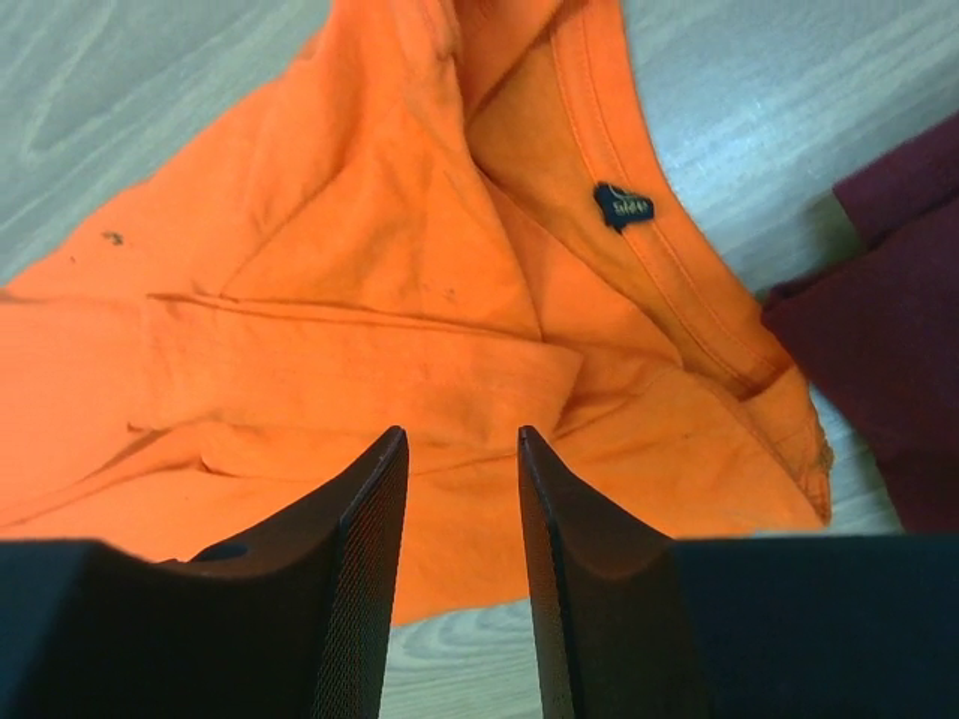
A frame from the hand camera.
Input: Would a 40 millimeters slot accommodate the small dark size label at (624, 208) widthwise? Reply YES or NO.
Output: YES.
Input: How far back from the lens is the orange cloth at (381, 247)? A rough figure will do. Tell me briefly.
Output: I'd estimate 204 millimeters.
